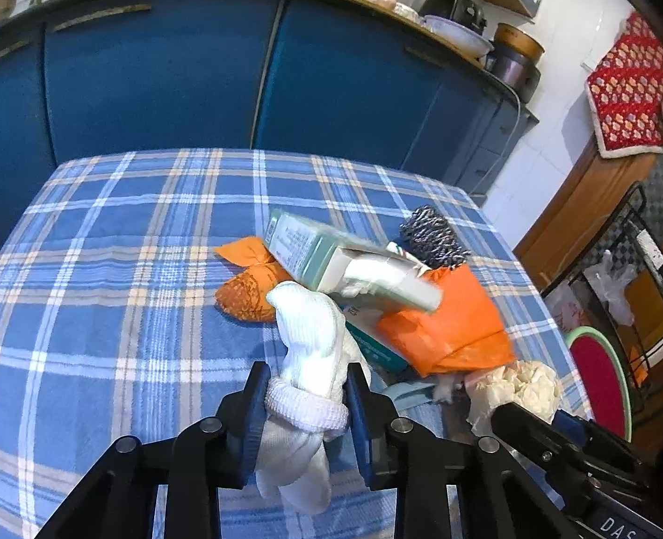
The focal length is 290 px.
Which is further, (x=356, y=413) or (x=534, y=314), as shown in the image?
(x=534, y=314)

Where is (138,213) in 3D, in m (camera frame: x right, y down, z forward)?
(-0.155, -0.049, 0.194)

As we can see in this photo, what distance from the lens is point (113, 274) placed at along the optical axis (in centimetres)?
15.2

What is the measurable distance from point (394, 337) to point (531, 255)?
1355 millimetres

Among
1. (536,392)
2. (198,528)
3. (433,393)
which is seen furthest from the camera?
(433,393)

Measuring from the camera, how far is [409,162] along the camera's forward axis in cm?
81.1

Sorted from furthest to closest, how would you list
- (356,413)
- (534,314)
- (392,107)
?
(392,107) → (534,314) → (356,413)

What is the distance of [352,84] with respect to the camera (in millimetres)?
515

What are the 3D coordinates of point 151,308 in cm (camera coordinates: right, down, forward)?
(-10.6, 2.2, 14.6)

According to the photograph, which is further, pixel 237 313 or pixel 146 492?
pixel 237 313

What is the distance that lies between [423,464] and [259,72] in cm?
54.4

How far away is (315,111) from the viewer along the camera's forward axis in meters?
0.53

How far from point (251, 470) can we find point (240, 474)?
0.01 m

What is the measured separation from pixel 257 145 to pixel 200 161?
0.953 ft

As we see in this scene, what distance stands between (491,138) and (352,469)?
3.943 feet

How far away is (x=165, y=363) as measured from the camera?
0.423 feet

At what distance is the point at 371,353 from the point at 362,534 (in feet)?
0.33

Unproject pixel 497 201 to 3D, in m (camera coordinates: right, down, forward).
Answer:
(0.848, -0.362, 1.271)

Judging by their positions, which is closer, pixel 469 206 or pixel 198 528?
pixel 198 528

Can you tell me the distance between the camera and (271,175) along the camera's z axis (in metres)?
0.28

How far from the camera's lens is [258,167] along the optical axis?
282mm

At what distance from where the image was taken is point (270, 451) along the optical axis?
88 mm

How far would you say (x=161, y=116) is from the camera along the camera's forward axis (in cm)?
36.7
